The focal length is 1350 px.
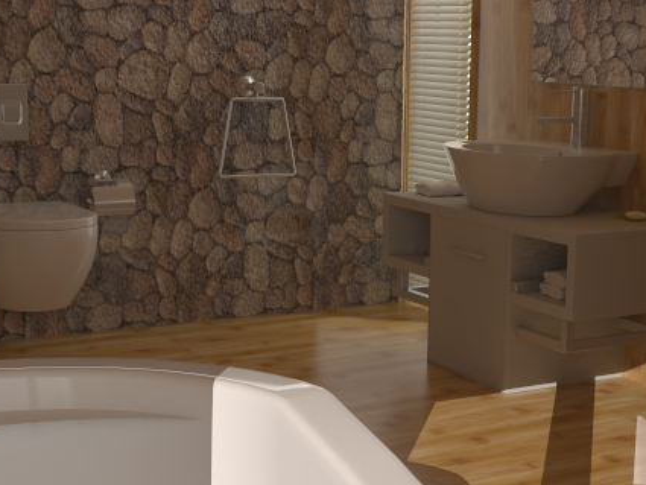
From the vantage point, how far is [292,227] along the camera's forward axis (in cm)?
553

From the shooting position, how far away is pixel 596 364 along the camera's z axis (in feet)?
14.8

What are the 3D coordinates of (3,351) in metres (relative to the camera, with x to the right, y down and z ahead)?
(-1.13, 0.39, 4.90)

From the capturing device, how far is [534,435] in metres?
3.89

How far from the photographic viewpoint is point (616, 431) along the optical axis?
3936 mm

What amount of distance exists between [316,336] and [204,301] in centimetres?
51

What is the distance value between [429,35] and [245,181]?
3.14 ft

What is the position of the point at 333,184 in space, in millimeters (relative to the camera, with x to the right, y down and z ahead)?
(47, -236, 5597)

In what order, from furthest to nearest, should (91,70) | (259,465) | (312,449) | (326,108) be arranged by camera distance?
(326,108) > (91,70) > (259,465) > (312,449)

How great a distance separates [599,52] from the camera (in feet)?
15.1

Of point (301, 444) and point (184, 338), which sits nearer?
point (301, 444)

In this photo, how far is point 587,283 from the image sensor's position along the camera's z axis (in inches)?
158

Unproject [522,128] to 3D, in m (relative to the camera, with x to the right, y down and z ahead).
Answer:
(0.74, -0.42, 5.01)

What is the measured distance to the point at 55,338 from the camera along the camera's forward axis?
512 cm

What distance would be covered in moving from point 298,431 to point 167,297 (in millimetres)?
3708

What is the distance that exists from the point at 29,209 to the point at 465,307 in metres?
1.56

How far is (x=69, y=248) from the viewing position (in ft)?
15.1

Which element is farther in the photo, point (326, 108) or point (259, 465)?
point (326, 108)

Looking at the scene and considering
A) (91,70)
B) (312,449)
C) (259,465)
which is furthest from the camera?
(91,70)

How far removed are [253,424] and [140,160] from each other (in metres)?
3.55

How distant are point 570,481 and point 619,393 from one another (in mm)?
948

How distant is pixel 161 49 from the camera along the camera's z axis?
17.0 feet

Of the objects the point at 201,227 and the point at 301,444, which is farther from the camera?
the point at 201,227
